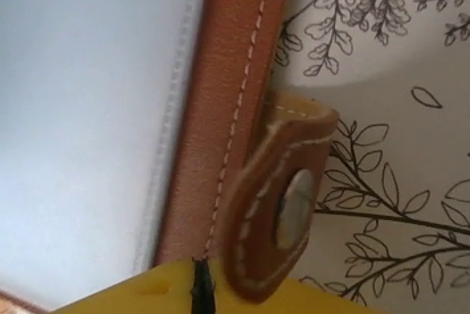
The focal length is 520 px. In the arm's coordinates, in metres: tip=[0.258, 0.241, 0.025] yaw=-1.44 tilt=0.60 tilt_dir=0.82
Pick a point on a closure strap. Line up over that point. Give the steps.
Closure strap: pixel (278, 200)
Where the gripper would land: (230, 260)
Error right in the picture ≈ 0.013 m
Error up in the picture ≈ 0.015 m
Picture right, in the arm's axes = (cos(yaw), sin(yaw)) = (cos(-1.44), sin(-1.44)) = (0.130, -0.991)
Picture up, in the arm's axes = (-sin(yaw), cos(yaw)) = (0.991, 0.130)
Move = error right * picture right + error up * picture up = 0.013 * (0.130, -0.991) + 0.015 * (0.991, 0.130) = (0.017, -0.011) m
New position = tip + move = (0.258, 0.241) + (0.017, -0.011) = (0.275, 0.230) m
Length of the move = sqrt(0.017^2 + (-0.011)^2) = 0.02025 m
Lined up before the move (within 0.02 m)? 0.02025 >= 0.02, so no
